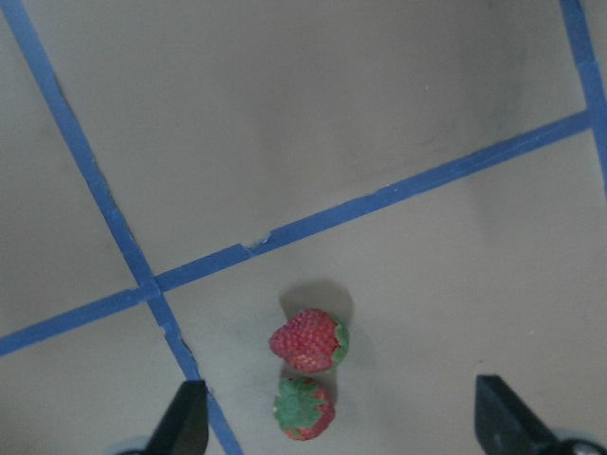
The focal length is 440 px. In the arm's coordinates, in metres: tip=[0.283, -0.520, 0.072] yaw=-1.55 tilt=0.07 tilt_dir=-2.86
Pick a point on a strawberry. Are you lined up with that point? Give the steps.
Strawberry: pixel (313, 340)
Where the gripper would land: (329, 329)
Error right in the image ≈ -0.008 m
Error up in the image ≈ -0.004 m
Image right, in the arm's axes = (cos(yaw), sin(yaw)) = (cos(-1.55), sin(-1.55)) = (0.021, -1.000)
Image up, in the arm's axes = (-sin(yaw), cos(yaw)) = (1.000, 0.021)
Move = error right × image right + error up × image up = -0.008 × (0.021, -1.000) + (-0.004) × (1.000, 0.021) = (-0.004, 0.008) m
Goal = tip + move = (0.283, -0.520) + (-0.004, 0.008) = (0.279, -0.512) m
Length of the move = √((-0.004)² + 0.008²) = 0.009 m
Lined up (within 0.02 m)? 0.009 < 0.02, so yes
